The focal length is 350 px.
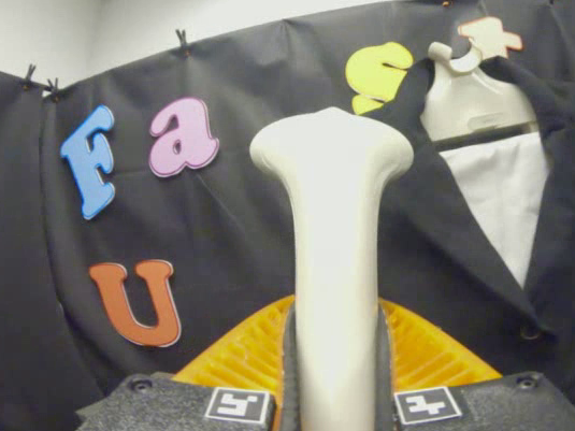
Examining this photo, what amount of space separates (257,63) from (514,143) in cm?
73.1

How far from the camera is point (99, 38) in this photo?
1.27 m

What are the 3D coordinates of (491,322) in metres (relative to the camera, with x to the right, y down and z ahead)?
(0.183, 0.126, 0.271)

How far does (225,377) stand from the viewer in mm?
88

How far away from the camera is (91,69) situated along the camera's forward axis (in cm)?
124.9

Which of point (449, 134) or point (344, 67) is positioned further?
point (344, 67)

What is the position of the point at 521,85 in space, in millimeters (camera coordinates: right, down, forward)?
(267, -163, 302)

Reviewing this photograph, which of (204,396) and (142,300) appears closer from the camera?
(204,396)

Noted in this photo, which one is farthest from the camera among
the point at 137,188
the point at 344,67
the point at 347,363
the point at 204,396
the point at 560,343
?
the point at 137,188

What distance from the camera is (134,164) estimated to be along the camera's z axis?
0.88 m

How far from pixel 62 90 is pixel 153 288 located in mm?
790

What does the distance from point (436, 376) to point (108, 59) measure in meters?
1.62

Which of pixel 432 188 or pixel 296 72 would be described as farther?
pixel 296 72

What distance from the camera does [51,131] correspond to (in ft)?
2.98

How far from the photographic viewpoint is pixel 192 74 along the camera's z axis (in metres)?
0.86

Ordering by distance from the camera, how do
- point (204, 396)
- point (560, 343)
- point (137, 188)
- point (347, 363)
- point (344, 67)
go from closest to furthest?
point (204, 396)
point (347, 363)
point (560, 343)
point (344, 67)
point (137, 188)

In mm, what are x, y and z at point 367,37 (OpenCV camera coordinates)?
(197, -529, 771)

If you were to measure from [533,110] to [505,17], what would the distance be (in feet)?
2.33

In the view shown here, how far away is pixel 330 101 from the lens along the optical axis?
78.8 cm

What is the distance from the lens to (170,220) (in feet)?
2.85

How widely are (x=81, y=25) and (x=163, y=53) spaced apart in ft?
3.01

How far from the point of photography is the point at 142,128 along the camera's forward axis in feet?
2.87

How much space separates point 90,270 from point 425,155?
97.5 cm
